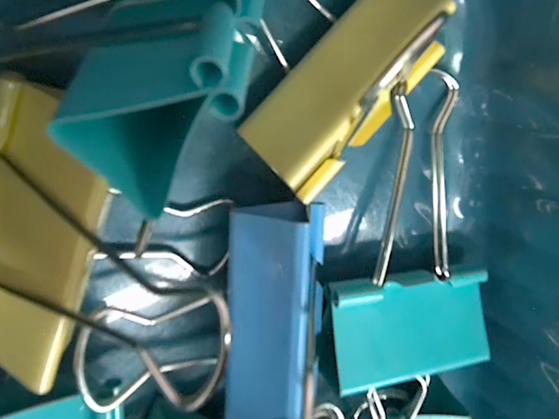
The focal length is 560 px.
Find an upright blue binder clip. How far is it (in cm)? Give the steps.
Position in the image: (272, 319)
Opposite edges: (231, 328), (315, 331)
Span in pixels = √((315 - 231)² + (331 - 328)²) = 84 px
True span ≈ 1.9 cm
Depth = focal length × true span / span in pixels = 560 × 1.9 / 84 = 12.7 cm
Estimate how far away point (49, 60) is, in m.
0.11
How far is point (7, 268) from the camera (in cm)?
10.3
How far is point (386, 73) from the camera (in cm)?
12.0
